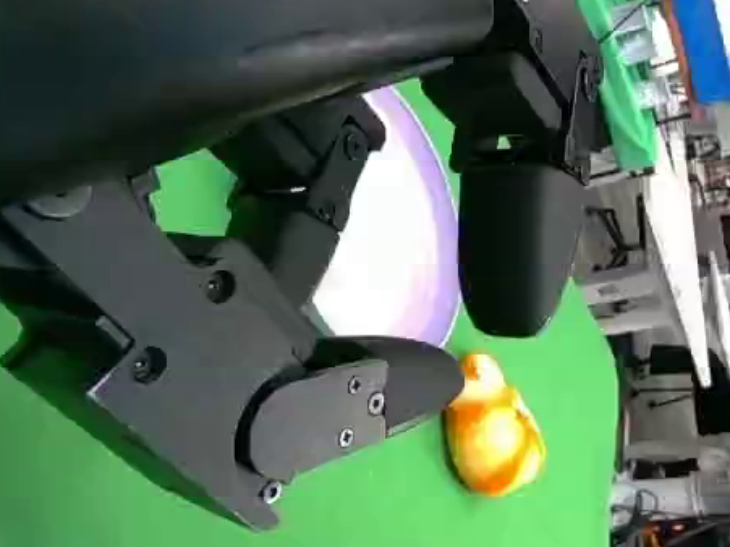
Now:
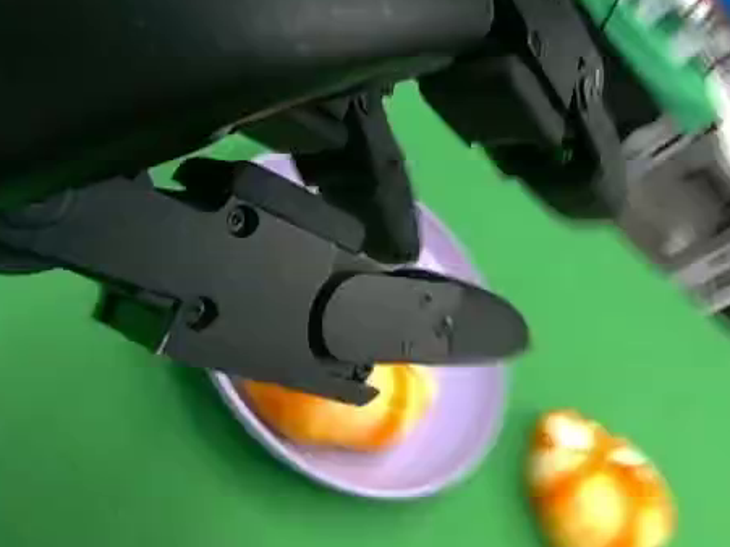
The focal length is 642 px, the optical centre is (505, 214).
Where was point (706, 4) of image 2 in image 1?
[673, 67]
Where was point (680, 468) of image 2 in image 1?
[549, 437]
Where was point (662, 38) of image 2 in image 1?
[634, 80]
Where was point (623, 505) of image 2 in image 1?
[517, 438]
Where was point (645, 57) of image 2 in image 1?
[614, 91]
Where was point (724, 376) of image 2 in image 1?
[596, 380]
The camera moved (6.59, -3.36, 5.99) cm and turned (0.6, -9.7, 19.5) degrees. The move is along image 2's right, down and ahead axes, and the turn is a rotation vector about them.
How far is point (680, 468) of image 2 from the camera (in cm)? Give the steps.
Match in image 1: (549, 437)
Lens distortion: small
Corrected for the turn = (549, 437) rotated by (-0.6, 9.7, -19.5) degrees = (736, 405)
Shift in y = 405 - 468 = -63 px
Pixels from centre = 405 - 214 = 191 px
Depth = (focal length * move down - pixels from centre * move ahead) / shift = (642 * (-3.36) - 191 * 5.99) / (-63) = (-2157.12 - 1144.09) / (-63) = -3301.21 / (-63) = 52.4 cm
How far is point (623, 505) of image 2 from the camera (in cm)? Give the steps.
Match in image 1: (517, 438)
Lens distortion: small
Corrected for the turn = (517, 438) rotated by (-0.6, 9.7, -19.5) degrees = (704, 416)
Shift in y = 416 - 505 = -89 px
Pixels from centre = 416 - 214 = 202 px
Depth = (focal length * move down - pixels from centre * move ahead) / shift = (642 * (-3.36) - 202 * 5.99) / (-89) = (-2157.12 - 1209.98) / (-89) = -3367.1 / (-89) = 37.8 cm
